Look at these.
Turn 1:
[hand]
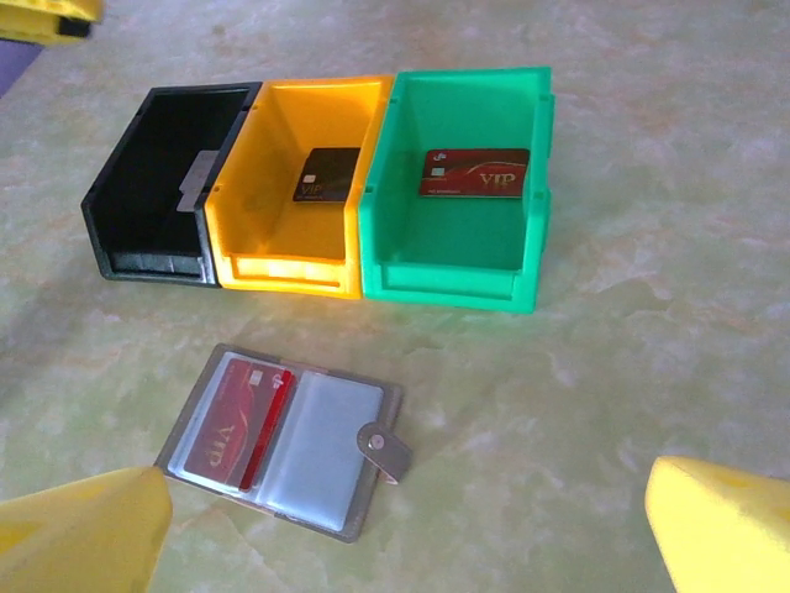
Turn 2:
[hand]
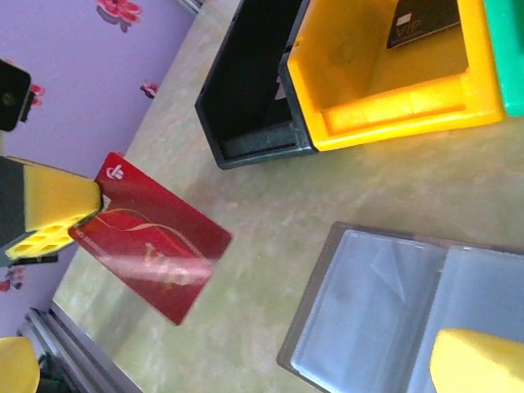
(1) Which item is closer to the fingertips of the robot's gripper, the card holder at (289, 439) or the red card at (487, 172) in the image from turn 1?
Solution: the card holder
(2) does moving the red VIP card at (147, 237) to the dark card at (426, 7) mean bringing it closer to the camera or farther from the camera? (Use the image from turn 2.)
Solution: farther
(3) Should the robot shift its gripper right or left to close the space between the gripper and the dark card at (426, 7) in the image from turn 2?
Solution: right
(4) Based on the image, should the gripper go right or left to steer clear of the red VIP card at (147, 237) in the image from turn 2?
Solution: right
